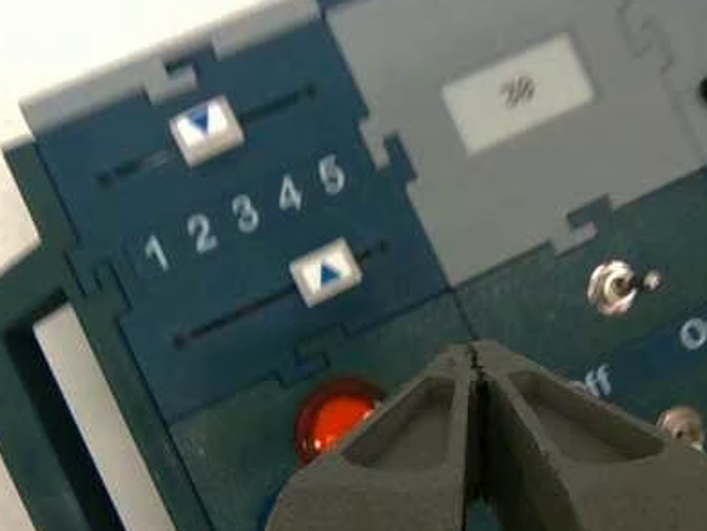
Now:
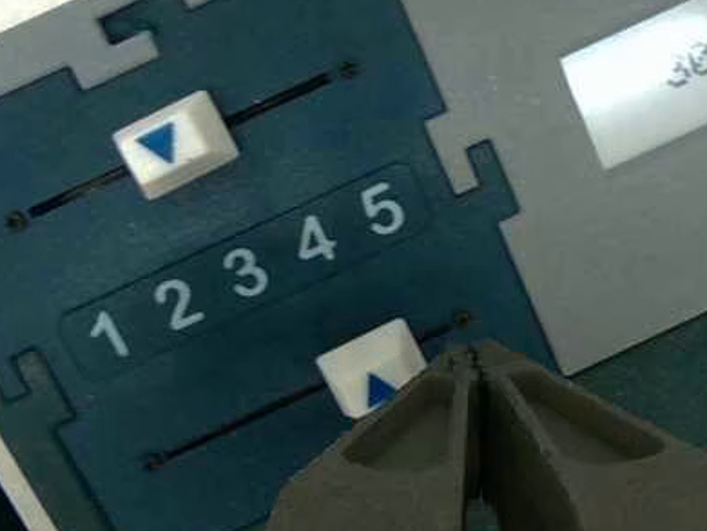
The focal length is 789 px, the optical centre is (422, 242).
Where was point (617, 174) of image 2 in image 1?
[477, 156]
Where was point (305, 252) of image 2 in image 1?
[283, 200]
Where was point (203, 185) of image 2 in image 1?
[223, 160]
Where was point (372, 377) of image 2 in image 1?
[323, 269]
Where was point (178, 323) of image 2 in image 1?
[201, 246]
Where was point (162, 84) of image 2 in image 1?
[198, 98]
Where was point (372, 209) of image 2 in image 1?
[325, 173]
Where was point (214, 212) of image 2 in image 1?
[228, 176]
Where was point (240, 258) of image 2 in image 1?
[242, 202]
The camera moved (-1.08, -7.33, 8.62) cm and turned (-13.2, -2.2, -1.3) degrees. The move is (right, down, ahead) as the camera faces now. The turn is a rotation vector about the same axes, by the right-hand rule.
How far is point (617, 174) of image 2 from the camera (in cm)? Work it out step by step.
Same point in image 1: (477, 156)
Lens distortion: small
Corrected for the turn = (477, 156) rotated by (13.2, 2.2, 1.3) degrees = (516, -35)
Parallax in y = -35 - 174 = -209 px
Pixels from centre = -35 - 242 = -277 px
Depth = (focal length * move down - pixels from centre * move ahead) / parallax = (789 * (-7.33) - (-277) * 8.62) / (-209) = (-5783.37 - (-2387.74)) / (-209) = -3395.63 / (-209) = 16.2 cm
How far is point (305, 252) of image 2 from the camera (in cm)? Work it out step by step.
Same point in image 1: (283, 200)
Lens distortion: small
Corrected for the turn = (283, 200) rotated by (13.2, 2.2, 1.3) degrees = (312, 10)
Parallax in y = 10 - 252 = -242 px
Pixels from centre = 10 - 242 = -232 px
Depth = (focal length * move down - pixels from centre * move ahead) / parallax = (789 * (-7.33) - (-232) * 8.62) / (-242) = (-5783.37 - (-1999.84)) / (-242) = -3783.53 / (-242) = 15.6 cm
